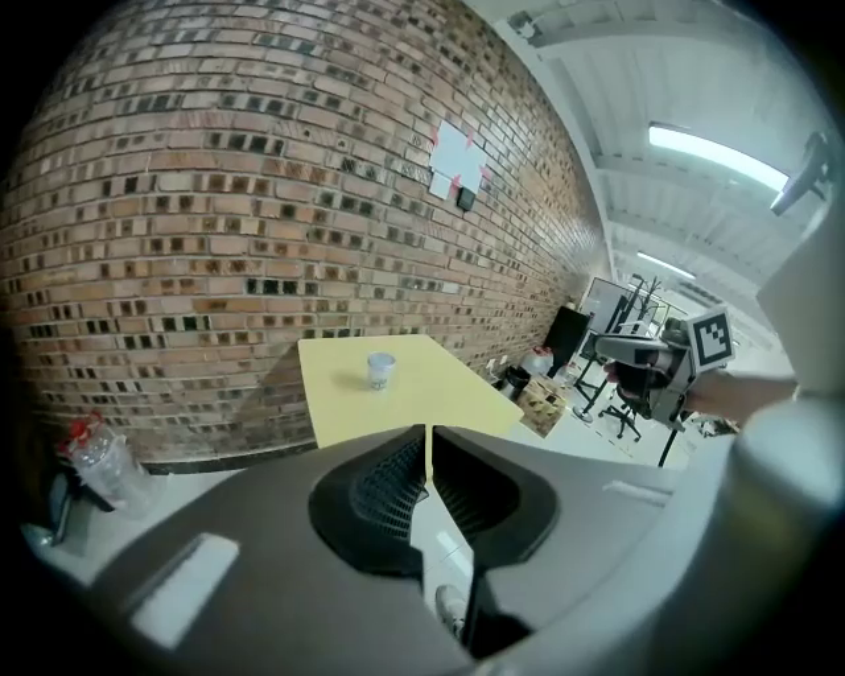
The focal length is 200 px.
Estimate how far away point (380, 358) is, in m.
0.56
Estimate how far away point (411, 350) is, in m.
0.83
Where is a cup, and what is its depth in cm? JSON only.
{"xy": [379, 358], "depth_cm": 55.6}
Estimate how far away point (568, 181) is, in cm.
122.6
